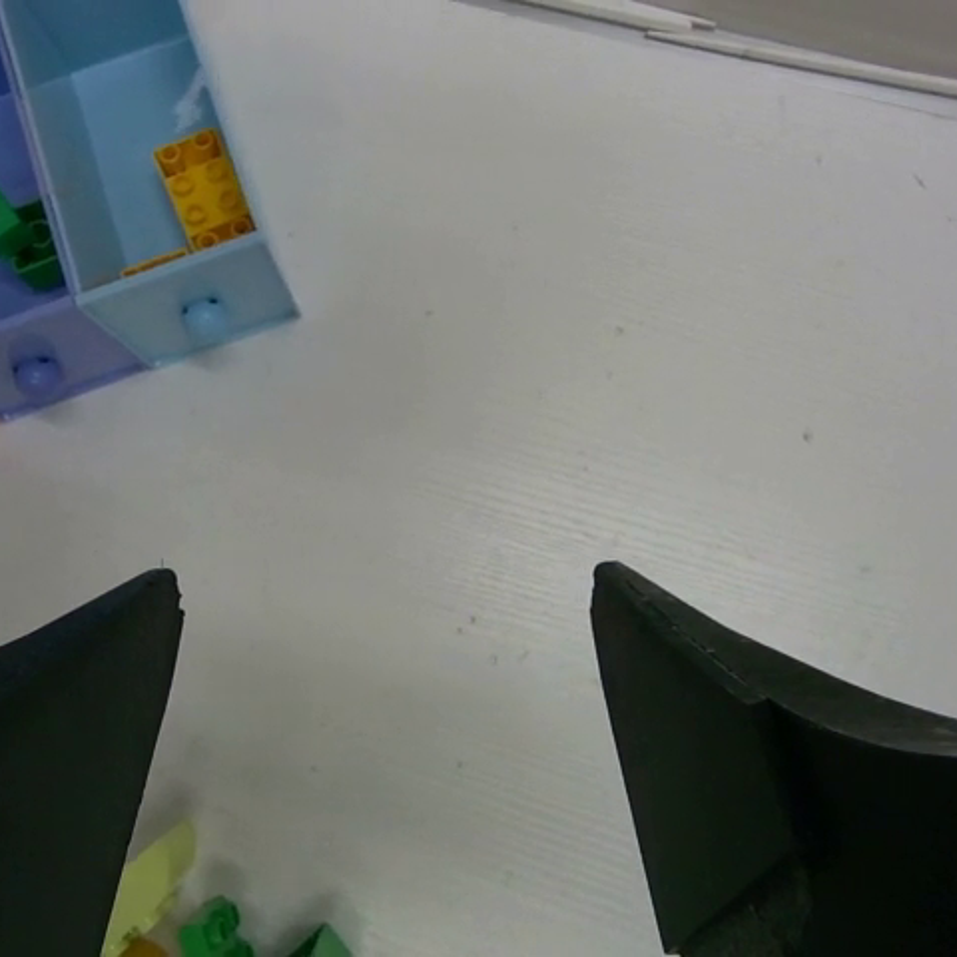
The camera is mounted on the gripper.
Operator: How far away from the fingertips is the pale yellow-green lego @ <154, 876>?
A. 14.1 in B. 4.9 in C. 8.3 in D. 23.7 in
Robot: C. 8.3 in
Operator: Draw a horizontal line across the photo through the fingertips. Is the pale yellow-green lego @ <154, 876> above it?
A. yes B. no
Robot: B. no
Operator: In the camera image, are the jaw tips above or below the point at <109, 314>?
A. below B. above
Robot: A. below
